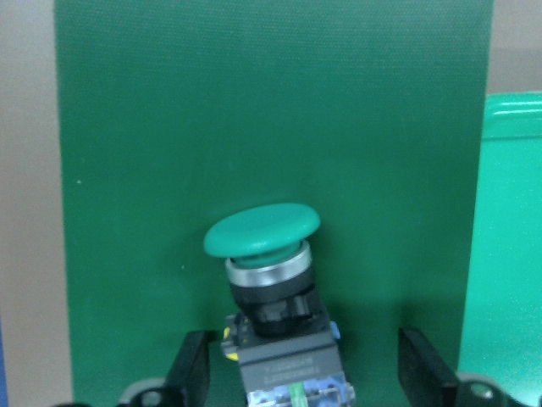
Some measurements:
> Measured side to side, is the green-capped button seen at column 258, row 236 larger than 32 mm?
Nope.
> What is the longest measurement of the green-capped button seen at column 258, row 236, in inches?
I'd put the green-capped button seen at column 258, row 236 at 1.6 in.
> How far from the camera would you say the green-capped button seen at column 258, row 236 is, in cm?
That's 12.8 cm.
